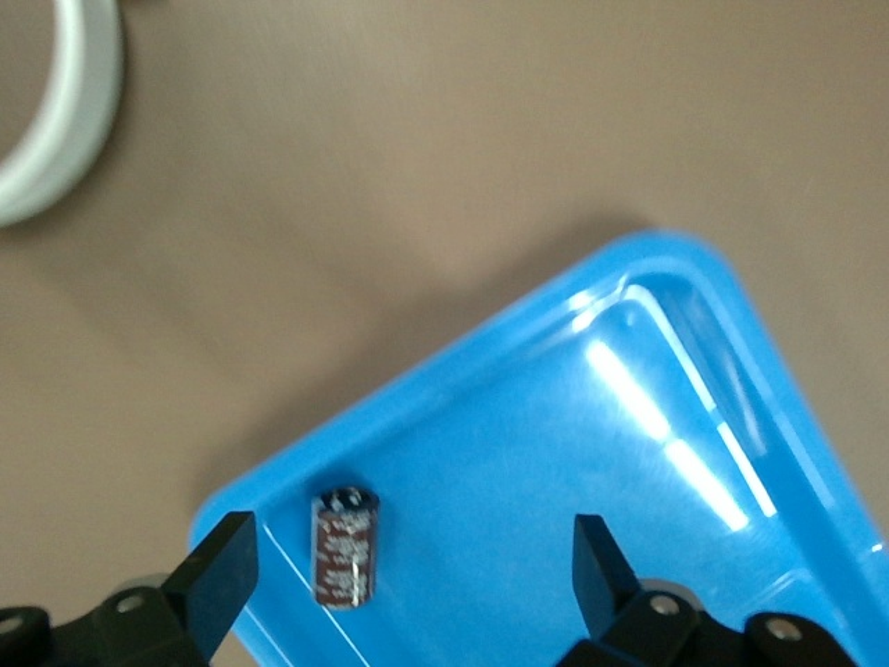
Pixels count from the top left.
### How long is the dark brown electrolytic capacitor at (345, 546)?
A) 2.1 inches
B) 3.3 inches
C) 1.3 inches
A

### What distance separates the dark brown electrolytic capacitor at (345, 546) from the camera?
A) 4.6 inches
B) 36.0 inches
C) 9.1 inches
D) 18.1 inches
C

### Across, is the dark brown electrolytic capacitor at (345, 546) bigger than 0.6 inches?
A) Yes
B) No
A

